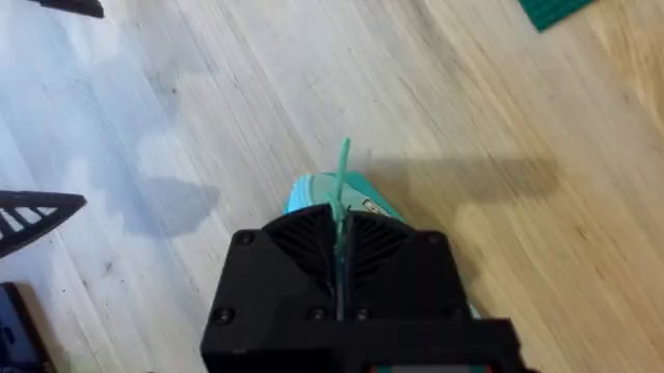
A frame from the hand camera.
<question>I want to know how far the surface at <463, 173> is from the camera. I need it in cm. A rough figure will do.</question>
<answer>29 centimeters</answer>
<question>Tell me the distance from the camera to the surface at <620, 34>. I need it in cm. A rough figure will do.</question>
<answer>27 centimeters</answer>
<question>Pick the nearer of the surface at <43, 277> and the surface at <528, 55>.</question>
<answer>The surface at <528, 55></answer>
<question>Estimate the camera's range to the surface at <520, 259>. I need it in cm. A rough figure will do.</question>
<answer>28 centimeters</answer>
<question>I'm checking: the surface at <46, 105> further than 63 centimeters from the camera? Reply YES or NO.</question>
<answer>NO</answer>
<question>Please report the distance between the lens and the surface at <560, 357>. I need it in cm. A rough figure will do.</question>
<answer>28 centimeters</answer>
